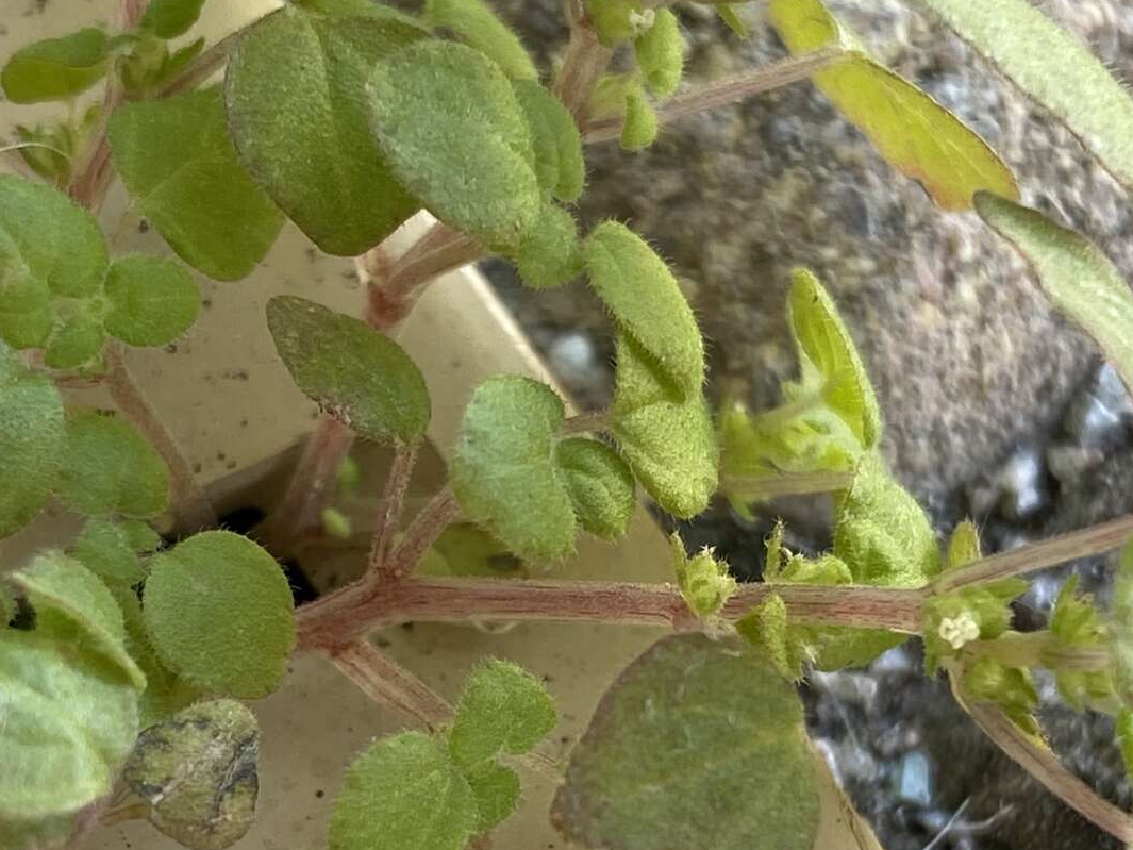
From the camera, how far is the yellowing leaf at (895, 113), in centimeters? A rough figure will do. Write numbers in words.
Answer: thirteen centimetres
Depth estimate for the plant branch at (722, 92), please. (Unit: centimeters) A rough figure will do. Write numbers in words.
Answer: thirteen centimetres
